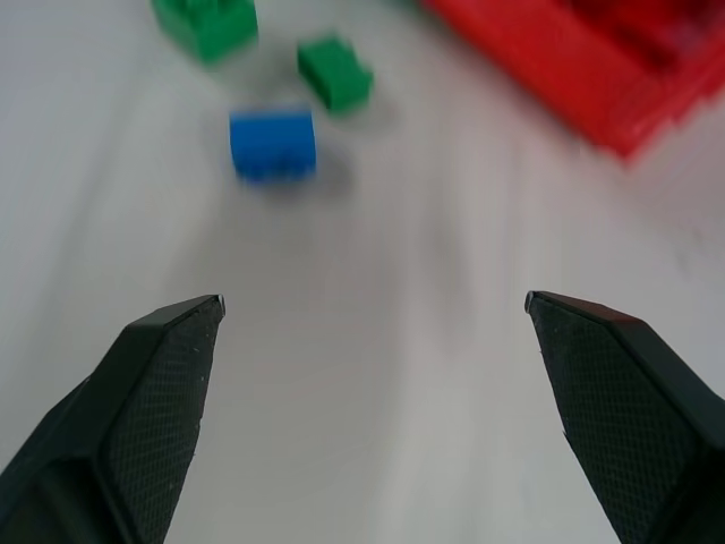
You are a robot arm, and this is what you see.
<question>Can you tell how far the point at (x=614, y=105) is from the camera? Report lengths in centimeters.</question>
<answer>I'd say 16.3 centimeters.</answer>
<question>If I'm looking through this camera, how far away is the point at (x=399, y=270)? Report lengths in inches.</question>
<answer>Roughly 6.7 inches from the viewpoint.</answer>
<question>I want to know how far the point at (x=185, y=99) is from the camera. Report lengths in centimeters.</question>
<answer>It's roughly 20.0 centimeters from the lens.</answer>
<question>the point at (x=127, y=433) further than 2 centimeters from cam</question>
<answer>yes</answer>
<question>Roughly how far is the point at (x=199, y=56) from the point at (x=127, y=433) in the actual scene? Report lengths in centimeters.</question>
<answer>About 18.5 centimeters, straight-line.</answer>
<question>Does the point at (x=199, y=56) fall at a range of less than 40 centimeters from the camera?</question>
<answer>yes</answer>
